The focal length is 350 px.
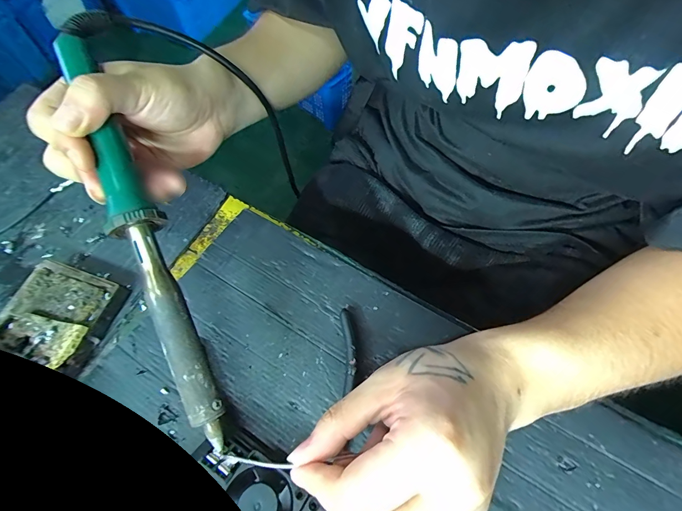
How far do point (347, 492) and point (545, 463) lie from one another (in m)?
0.150

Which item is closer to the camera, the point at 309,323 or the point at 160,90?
the point at 160,90

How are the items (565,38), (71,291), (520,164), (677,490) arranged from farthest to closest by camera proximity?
(520,164)
(71,291)
(677,490)
(565,38)

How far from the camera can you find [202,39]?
149.5 centimetres

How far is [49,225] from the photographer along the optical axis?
315 mm

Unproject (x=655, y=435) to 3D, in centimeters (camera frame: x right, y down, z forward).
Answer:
(20.2, 11.6, 22.7)

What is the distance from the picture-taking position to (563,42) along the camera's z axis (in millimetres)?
193

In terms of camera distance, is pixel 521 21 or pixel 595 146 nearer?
pixel 521 21

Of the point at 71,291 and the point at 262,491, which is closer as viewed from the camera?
the point at 262,491

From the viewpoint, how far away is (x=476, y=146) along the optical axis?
1.037 feet

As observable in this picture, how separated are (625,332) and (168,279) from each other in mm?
271

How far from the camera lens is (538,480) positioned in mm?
219

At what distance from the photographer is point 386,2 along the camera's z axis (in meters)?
0.244

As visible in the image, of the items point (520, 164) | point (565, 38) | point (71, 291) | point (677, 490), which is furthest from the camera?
point (520, 164)

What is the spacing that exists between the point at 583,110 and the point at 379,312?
188 millimetres

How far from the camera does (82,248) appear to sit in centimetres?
30.6

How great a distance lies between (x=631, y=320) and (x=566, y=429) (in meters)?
0.081

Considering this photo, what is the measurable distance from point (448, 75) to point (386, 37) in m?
0.059

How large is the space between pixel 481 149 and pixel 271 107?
0.640 ft

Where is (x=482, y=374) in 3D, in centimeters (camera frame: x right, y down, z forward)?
(7.5, 6.4, 18.8)

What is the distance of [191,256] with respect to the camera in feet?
0.988

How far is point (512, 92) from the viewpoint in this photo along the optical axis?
0.774ft

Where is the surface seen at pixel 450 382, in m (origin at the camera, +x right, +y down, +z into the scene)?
(0.055, 0.063, 0.176)
